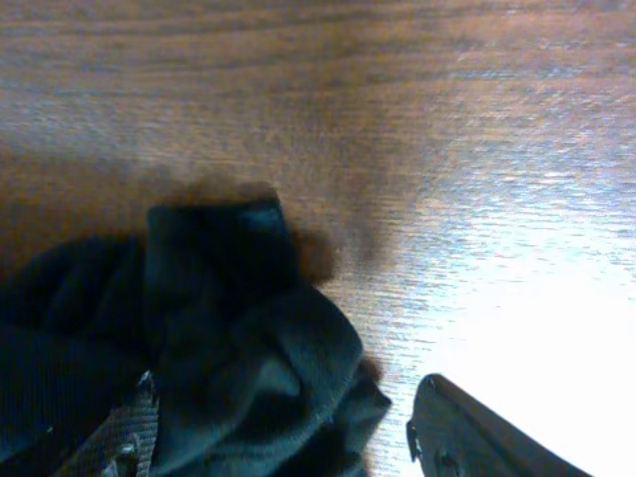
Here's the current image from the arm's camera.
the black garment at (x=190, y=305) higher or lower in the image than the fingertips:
higher
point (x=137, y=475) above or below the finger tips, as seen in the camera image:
below
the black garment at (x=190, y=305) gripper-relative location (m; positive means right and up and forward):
-0.027, 0.003, 0.031
